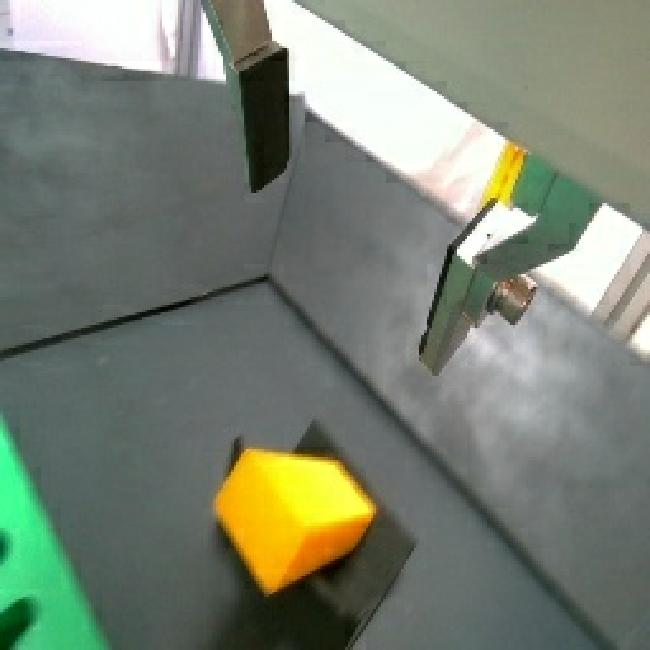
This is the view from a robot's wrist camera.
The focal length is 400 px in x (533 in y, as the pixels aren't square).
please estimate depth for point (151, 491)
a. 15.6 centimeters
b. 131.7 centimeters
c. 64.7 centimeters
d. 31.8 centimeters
d.
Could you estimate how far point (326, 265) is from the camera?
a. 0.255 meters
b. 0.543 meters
b.
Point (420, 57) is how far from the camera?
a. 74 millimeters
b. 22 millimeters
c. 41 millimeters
a.
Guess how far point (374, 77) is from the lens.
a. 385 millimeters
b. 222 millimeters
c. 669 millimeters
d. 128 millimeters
c.
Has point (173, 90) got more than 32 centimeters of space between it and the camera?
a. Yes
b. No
a.
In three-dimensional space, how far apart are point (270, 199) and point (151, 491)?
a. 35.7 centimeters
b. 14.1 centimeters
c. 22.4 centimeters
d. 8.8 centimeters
a.
